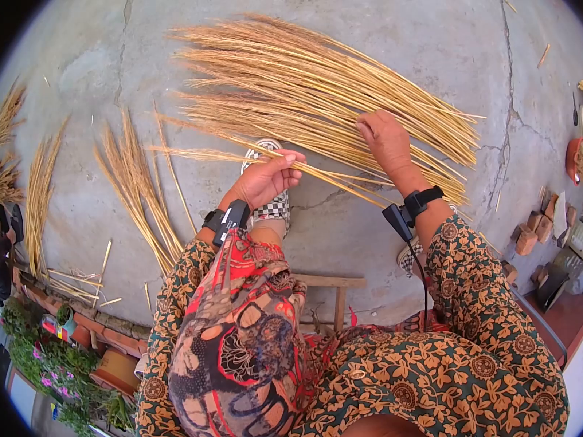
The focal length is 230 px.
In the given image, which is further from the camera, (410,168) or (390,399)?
(410,168)

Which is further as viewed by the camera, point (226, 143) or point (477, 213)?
point (477, 213)

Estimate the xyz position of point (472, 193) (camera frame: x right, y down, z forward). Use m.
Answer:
(0.543, -0.083, 0.514)

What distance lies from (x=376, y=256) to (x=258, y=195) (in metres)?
0.385

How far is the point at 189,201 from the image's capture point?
0.495 metres

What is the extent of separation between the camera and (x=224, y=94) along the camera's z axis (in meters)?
0.378

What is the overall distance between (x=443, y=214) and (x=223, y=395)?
346 millimetres

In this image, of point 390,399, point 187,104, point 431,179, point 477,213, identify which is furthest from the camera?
point 477,213

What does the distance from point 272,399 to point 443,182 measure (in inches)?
23.29

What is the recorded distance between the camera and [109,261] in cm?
56.3

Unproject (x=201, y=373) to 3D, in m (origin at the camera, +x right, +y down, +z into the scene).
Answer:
(-0.064, 0.104, 0.116)

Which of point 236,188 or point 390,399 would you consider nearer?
point 390,399

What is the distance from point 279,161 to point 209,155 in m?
0.119

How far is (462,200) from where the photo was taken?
0.512m

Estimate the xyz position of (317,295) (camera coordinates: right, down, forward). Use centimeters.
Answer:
(8.0, 23.8, 66.5)

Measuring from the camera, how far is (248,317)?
170 millimetres

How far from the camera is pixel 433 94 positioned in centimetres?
38.8

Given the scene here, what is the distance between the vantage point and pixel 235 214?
0.305 metres

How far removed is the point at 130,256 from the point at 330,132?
0.656 meters

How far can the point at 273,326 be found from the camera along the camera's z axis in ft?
0.535

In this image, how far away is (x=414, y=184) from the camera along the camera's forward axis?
317mm

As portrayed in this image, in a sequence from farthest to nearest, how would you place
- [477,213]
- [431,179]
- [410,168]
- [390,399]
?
[477,213] → [431,179] → [410,168] → [390,399]

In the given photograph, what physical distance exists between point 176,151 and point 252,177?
0.145 m
